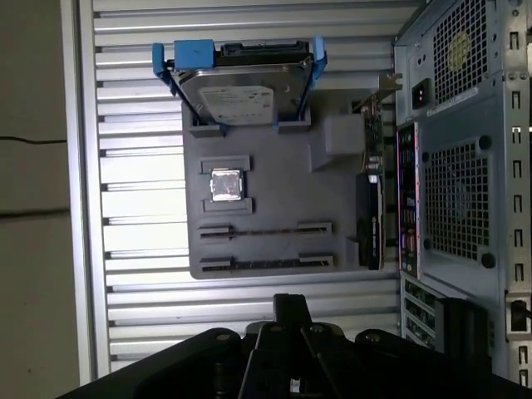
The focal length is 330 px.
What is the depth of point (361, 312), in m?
0.379
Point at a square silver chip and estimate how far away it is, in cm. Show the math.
Position in the image: (226, 180)
Opposite edges: (210, 185), (242, 185)
Span in the image = 242 - 210 = 32 px
Actual span ~ 3.4 cm
Depth = focal length * actual span / span in the image = 330 * 3.4 / 32 = 35.1 cm
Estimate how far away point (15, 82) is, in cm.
117.4
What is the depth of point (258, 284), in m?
0.378
